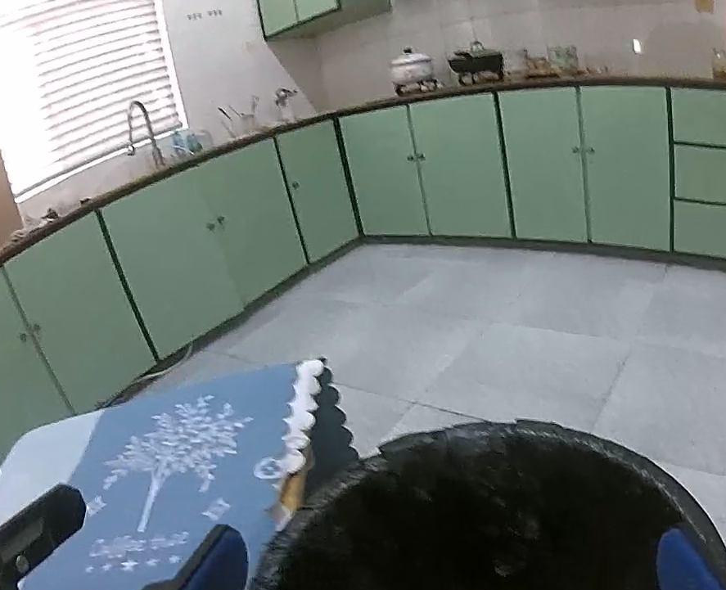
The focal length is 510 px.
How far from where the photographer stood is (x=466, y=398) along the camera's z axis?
4.300 feet

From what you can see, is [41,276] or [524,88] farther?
[524,88]

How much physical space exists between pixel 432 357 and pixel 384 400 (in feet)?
0.785

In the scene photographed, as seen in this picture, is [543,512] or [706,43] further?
[706,43]

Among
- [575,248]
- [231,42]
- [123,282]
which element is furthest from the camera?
[231,42]

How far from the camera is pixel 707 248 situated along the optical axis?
162.7cm

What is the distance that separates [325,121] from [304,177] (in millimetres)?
336

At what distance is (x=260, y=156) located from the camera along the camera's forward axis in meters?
2.261

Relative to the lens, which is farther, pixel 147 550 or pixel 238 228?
pixel 238 228

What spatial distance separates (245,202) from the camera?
2.228 meters

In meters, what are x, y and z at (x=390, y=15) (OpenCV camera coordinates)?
(0.083, -1.685, 2.677)

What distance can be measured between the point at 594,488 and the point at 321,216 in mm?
2349

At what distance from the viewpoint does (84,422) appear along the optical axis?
0.674 m

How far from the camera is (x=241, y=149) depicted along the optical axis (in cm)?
217.8

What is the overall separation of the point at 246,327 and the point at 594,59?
205.6 centimetres

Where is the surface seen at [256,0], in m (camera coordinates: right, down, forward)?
(-0.726, -1.839, 2.679)

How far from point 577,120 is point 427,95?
71.1 centimetres

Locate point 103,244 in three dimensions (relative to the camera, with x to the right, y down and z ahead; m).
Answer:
(-1.004, -0.234, 1.750)

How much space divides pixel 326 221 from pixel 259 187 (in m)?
0.466

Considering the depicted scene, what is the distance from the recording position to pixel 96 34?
202.8 centimetres

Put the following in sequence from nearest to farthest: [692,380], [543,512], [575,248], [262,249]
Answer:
[543,512] < [692,380] < [575,248] < [262,249]

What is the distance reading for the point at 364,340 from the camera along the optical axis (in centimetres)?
177.2

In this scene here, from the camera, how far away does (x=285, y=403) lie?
56.9 centimetres
